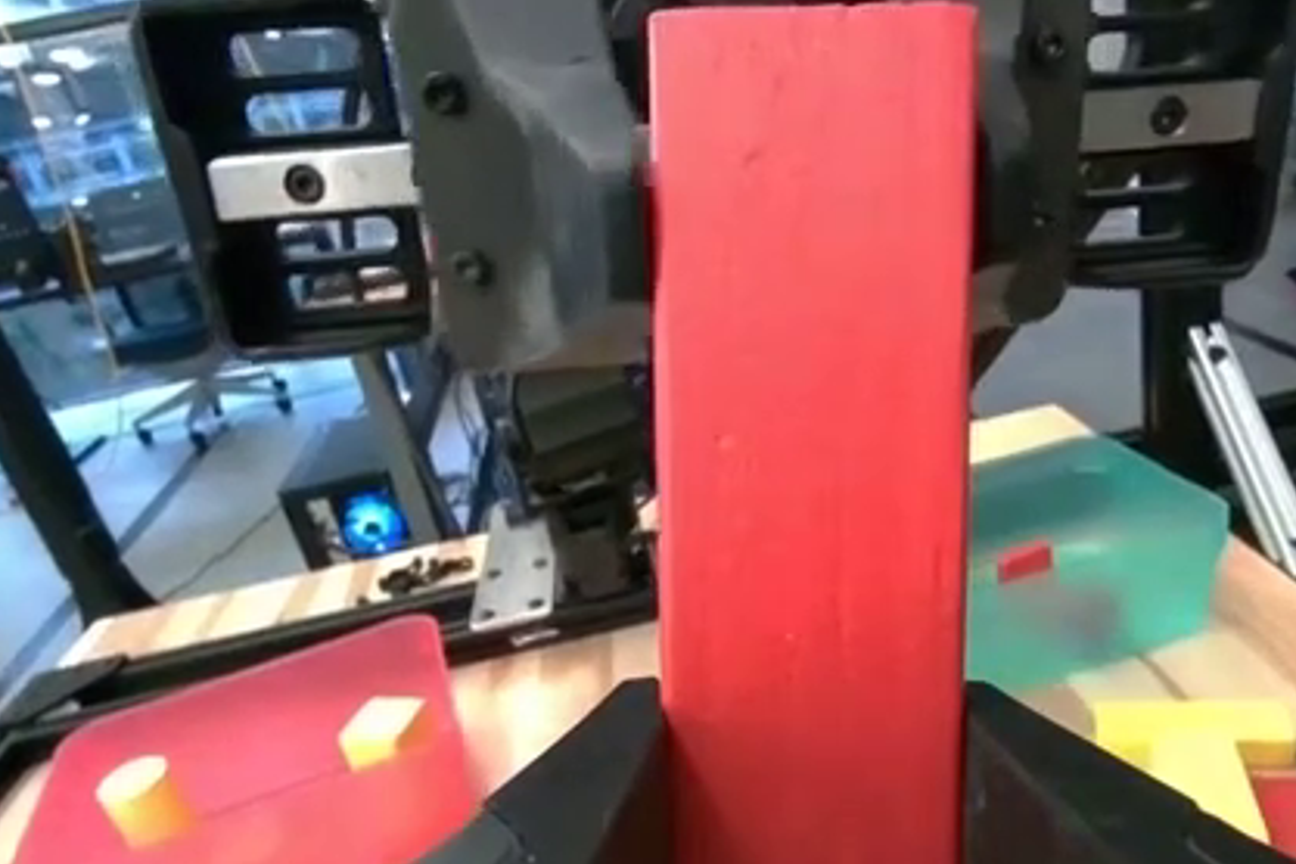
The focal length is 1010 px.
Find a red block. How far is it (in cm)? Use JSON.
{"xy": [809, 458], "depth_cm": 9.7}
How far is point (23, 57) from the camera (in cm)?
341.3
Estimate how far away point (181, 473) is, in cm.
358.5
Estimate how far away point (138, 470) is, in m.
3.714
